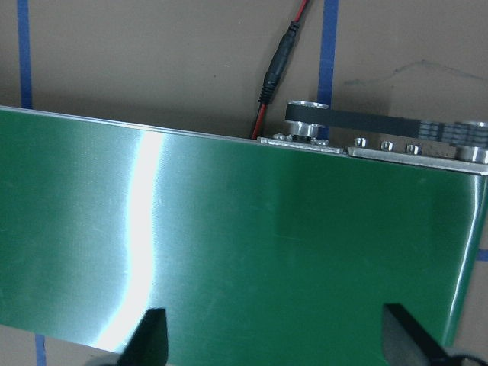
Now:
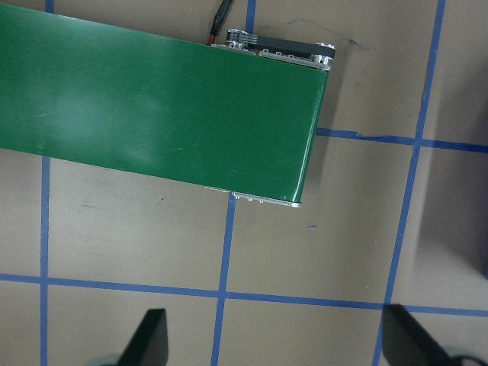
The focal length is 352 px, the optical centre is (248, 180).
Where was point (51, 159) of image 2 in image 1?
hidden
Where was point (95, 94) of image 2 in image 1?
[73, 230]
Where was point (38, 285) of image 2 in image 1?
out of view
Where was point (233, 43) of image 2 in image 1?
[298, 124]
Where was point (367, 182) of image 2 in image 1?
out of view
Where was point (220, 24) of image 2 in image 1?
[275, 86]
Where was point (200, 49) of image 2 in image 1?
[238, 149]
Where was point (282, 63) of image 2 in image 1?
[397, 167]
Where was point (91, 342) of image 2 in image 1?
out of view
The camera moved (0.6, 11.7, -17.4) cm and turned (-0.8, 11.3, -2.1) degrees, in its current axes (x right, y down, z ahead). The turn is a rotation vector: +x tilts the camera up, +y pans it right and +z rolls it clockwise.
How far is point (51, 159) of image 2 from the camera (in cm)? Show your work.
Same point in image 1: hidden, so can't triangulate
Depth by eye ≈ 45.4 cm
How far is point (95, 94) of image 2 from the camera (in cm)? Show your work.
Same point in image 1: (73, 230)
Lens distortion: small
Corrected for the turn = (73, 230) rotated by (0.8, -11.3, 2.1) degrees = (-26, 223)
Disparity in y = 223 - 94 = 129 px
Pixels from centre = 223 - 180 = 43 px
Depth = (focal length * move down - pixels from centre * move ahead) / disparity = (352 * 11.7 - 43 * (-17.4)) / 129 = (4118.4 - (-748.2)) / 129 = 4866.6 / 129 = 37.7 cm
